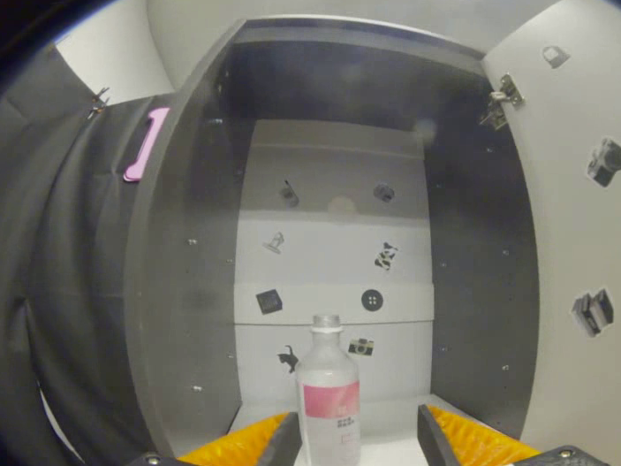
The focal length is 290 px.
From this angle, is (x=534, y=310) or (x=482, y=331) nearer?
(x=534, y=310)

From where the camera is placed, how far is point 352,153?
24.36 inches

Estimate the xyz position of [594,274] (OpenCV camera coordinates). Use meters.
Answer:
(0.250, 0.031, 0.153)

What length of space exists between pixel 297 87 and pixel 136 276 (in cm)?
47.5

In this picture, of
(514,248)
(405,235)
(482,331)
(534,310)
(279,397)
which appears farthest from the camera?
(405,235)

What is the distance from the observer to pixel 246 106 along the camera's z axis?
51.0 cm

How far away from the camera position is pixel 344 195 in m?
0.58

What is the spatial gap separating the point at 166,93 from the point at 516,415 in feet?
4.91

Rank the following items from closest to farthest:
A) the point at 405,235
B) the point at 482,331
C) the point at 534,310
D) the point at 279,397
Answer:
the point at 534,310 → the point at 482,331 → the point at 279,397 → the point at 405,235

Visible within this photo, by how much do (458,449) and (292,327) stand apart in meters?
0.44

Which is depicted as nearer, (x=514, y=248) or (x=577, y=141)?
(x=577, y=141)

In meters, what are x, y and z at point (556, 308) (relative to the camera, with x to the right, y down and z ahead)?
(0.246, 0.078, 0.195)

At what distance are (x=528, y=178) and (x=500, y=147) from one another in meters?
0.09

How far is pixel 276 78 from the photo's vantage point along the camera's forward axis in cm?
44.6

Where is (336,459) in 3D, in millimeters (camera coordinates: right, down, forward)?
(14, 258, 199)

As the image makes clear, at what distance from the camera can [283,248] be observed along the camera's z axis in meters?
0.54

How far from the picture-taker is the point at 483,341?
0.33 m

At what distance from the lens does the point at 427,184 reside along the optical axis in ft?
1.92

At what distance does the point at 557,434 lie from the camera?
12.3cm

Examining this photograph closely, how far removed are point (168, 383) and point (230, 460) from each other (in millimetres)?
145

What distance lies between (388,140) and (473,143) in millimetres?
261

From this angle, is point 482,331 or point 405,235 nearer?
point 482,331

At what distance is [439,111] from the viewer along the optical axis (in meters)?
0.51
